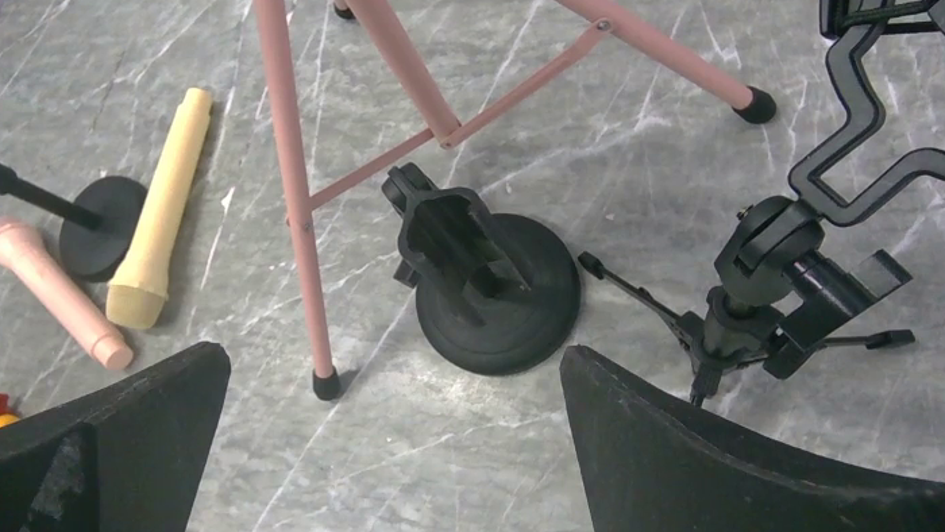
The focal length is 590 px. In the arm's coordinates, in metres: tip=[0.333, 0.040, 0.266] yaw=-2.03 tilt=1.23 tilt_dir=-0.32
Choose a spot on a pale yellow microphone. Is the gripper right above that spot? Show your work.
Pale yellow microphone: pixel (138, 286)
Where the gripper would land: (555, 433)
Gap right in the picture ~ -0.328 m
Gap up in the picture ~ 0.126 m
Picture right, in the arm's axes = (cos(yaw), sin(yaw)) = (cos(-2.03), sin(-2.03)) = (-0.443, -0.896)
Picture up, in the arm's axes = (-sin(yaw), cos(yaw)) = (0.896, -0.443)
Move = gap right * picture right + gap up * picture up = -0.328 * (-0.443, -0.896) + 0.126 * (0.896, -0.443) = (0.258, 0.238) m
New position = tip + move = (0.333, 0.040) + (0.258, 0.238) = (0.591, 0.278) m
Distance to move = sqrt(0.258**2 + 0.238**2) = 0.351 m
Lined up (within 0.02 m)? 0.351 >= 0.02, so no
